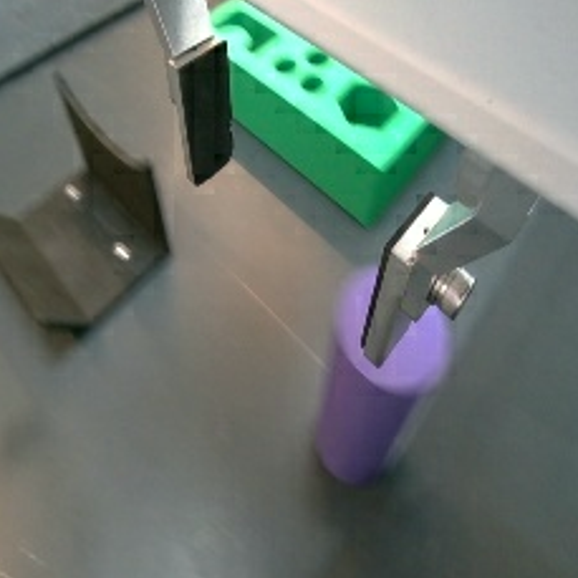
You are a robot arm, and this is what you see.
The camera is 0.251 metres above the tabletop.
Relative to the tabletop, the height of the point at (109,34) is 0.000 metres.
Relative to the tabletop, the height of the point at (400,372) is 0.101 metres.
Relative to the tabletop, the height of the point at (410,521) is 0.033 metres.
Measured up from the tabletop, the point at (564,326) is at 0.054 metres.
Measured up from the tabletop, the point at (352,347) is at 0.101 metres.
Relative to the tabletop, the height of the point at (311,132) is 0.039 metres.
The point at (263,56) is 0.050 metres above the tabletop.
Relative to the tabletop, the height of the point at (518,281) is 0.019 metres.
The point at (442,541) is 0.049 metres above the tabletop.
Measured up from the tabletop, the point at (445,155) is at 0.000 metres.
